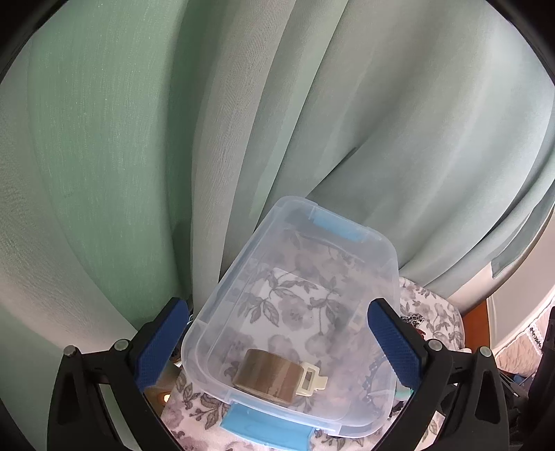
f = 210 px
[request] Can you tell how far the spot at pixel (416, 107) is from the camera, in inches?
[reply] 8.6 in
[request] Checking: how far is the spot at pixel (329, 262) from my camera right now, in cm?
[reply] 47.6 cm
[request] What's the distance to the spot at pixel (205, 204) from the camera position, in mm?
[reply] 201 mm
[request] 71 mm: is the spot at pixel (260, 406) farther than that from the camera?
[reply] yep
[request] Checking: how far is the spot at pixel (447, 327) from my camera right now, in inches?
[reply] 16.1 in
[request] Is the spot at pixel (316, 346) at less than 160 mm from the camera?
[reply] nope
